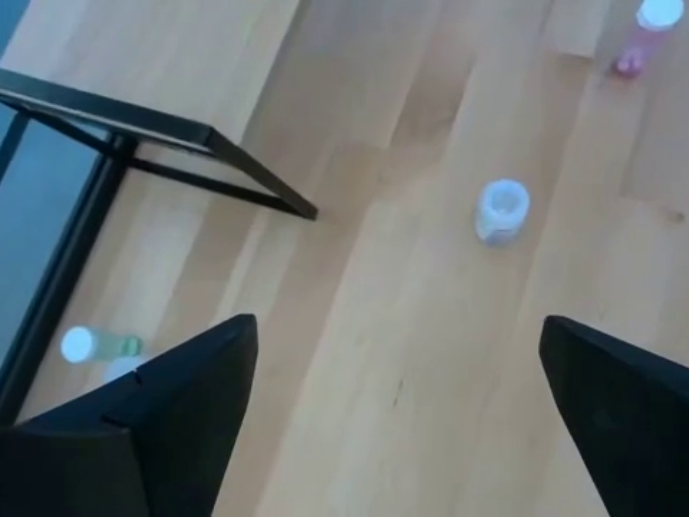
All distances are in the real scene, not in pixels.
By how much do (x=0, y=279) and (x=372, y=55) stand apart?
4.972 feet

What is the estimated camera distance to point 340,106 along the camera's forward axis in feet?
1.387

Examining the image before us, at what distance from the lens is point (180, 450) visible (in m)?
0.074

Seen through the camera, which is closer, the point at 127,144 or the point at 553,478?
the point at 553,478

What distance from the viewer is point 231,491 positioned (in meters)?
0.365

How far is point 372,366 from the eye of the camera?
1.194 ft

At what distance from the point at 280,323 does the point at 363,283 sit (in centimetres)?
7.7

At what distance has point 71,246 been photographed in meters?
0.437

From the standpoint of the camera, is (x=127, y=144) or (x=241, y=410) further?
(x=127, y=144)

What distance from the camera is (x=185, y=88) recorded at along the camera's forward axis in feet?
0.924

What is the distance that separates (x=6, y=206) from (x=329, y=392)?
5.376 ft

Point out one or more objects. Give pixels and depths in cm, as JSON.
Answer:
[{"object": "white-capped bottle", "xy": [503, 208], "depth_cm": 32.3}]

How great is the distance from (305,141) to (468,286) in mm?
194

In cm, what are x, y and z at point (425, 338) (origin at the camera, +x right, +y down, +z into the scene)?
(6.3, 6.2, 36.0)

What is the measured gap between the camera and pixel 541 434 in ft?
1.070

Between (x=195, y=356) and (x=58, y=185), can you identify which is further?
(x=58, y=185)

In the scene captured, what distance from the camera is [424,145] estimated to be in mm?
397

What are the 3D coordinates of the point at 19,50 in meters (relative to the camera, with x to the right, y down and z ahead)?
(-0.221, -0.141, 0.319)
